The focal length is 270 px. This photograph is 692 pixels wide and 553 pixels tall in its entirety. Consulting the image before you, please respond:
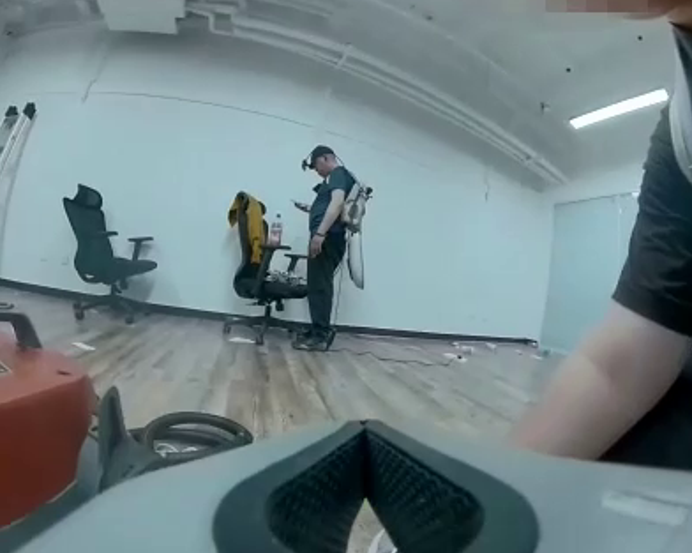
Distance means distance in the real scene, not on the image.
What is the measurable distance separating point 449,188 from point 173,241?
3518mm

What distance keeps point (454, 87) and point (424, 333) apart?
3500 millimetres

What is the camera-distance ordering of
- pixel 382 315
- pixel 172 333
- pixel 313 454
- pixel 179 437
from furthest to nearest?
pixel 382 315
pixel 172 333
pixel 179 437
pixel 313 454

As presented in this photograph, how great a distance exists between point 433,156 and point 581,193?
253.1 cm

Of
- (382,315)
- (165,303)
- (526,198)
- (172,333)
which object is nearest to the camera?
(172,333)

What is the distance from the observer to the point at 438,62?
3026 mm

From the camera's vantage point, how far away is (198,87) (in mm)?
2523

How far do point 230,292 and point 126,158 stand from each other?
6.303 feet

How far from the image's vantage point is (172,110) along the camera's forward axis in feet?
8.100

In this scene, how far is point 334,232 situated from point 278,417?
63.69 inches

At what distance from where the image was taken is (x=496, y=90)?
10.613 ft

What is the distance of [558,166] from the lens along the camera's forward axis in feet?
12.183

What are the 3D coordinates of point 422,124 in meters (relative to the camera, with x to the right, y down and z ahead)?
(1.054, -2.146, 3.413)

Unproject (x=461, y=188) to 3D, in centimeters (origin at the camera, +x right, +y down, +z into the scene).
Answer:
(166.1, -130.1, 360.3)

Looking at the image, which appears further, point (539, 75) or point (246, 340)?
point (539, 75)

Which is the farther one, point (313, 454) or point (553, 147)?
point (553, 147)

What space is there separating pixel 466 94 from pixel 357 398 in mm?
4224

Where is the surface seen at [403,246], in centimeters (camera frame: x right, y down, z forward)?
(72.4, -38.5, 332.2)

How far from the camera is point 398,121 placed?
330.4 cm

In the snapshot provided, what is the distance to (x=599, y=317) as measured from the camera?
2.739 meters

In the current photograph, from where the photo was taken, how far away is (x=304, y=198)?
295.5 cm

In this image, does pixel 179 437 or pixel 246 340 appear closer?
pixel 179 437

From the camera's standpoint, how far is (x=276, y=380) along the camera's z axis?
1333 millimetres
